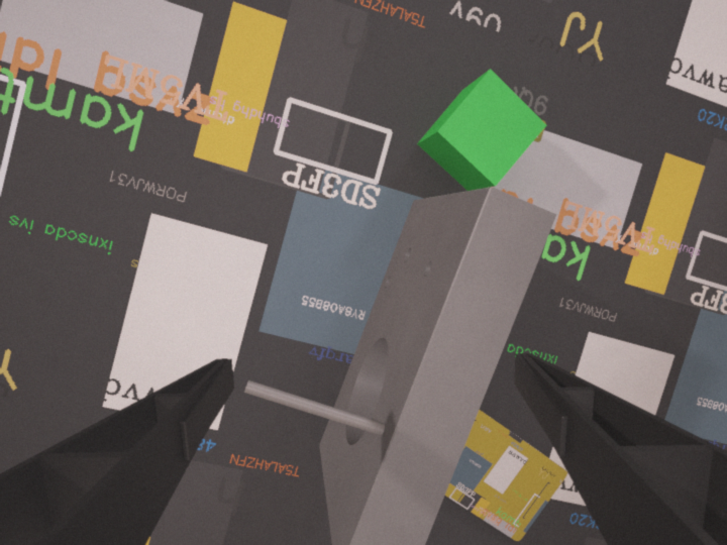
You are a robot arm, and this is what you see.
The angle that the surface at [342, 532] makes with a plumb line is 0 degrees.
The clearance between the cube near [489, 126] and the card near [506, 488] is 4.9 in.
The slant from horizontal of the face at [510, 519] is 0 degrees.
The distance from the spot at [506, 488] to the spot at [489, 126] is 8.5 in.
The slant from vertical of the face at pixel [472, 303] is 90 degrees.
